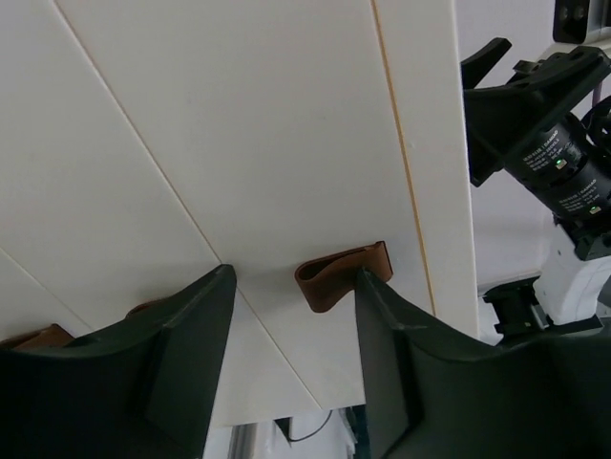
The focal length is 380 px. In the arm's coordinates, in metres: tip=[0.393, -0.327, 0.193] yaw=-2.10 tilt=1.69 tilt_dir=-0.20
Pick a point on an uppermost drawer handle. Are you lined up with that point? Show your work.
Uppermost drawer handle: pixel (342, 274)
Going straight down, the gripper lands at: (290, 274)
Error right in the picture ≈ 0.004 m
Error up in the picture ≈ -0.003 m
Picture right, in the arm's axes = (cos(yaw), sin(yaw)) = (cos(-2.10), sin(-2.10)) = (-0.505, -0.863)
Picture up, in the arm's axes = (-sin(yaw), cos(yaw)) = (0.863, -0.505)
Move = error right × picture right + error up × picture up = 0.004 × (-0.505, -0.863) + (-0.003) × (0.863, -0.505) = (-0.005, -0.002) m
Target = tip + move = (0.393, -0.327) + (-0.005, -0.002) = (0.388, -0.329) m
Distance to move = √((-0.005)² + (-0.002)²) = 0.005 m
Lined up (within 0.02 m)? 0.005 < 0.02, so yes
